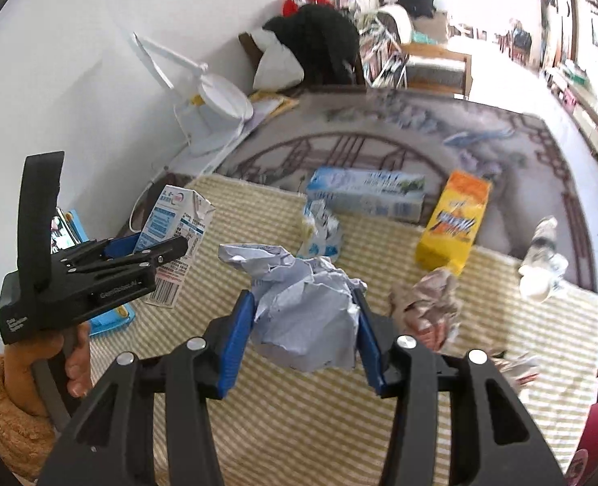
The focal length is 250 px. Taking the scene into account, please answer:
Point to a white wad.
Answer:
(542, 257)

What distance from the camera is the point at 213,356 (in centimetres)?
7.5

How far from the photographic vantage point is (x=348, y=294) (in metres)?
0.097

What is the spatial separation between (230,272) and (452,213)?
281mm

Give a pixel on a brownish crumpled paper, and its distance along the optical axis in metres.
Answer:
(429, 306), 0.178 metres

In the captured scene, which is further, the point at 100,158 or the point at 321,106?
the point at 321,106

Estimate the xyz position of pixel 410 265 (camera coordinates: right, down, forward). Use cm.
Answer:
(12.5, 2.6, 25.9)

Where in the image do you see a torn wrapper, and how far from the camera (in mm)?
(319,230), 278 mm

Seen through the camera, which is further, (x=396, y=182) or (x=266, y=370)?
(x=396, y=182)

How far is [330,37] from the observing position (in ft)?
1.932

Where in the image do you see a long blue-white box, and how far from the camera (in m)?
(363, 196), 0.289 m

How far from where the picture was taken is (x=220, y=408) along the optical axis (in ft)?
0.722

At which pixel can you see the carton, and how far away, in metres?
(181, 230), 0.202 metres

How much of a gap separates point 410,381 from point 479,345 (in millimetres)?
208

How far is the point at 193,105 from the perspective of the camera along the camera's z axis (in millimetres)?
474

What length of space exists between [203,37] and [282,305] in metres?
0.767

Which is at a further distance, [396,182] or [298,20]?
[298,20]

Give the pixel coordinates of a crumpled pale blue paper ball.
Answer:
(304, 313)

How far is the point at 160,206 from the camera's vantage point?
21.5 cm

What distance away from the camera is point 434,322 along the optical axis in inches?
6.78

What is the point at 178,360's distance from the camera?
2.62 inches

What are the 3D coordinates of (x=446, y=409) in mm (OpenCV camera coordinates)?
(136, 158, 164)

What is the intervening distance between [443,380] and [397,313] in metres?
0.133
